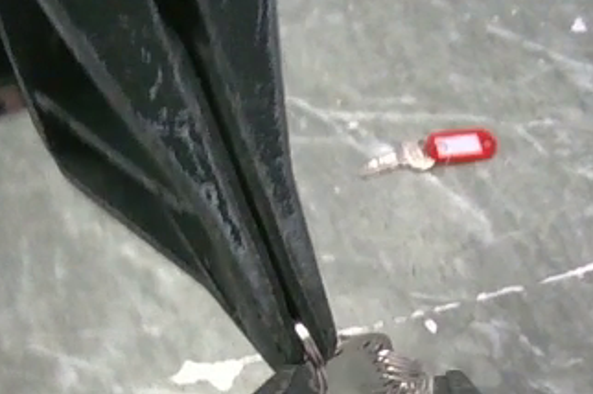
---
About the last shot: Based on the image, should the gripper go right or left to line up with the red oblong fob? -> Right.
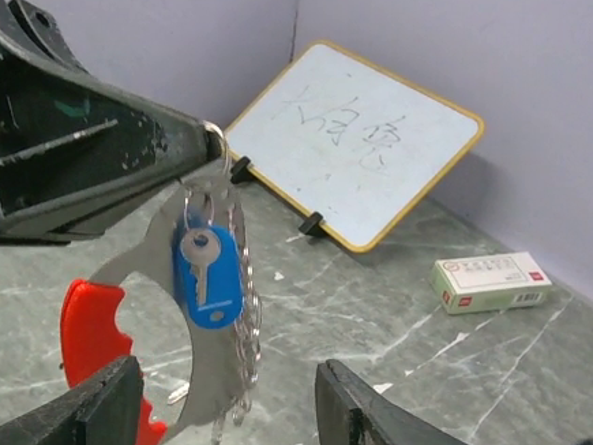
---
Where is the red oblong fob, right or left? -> Left.
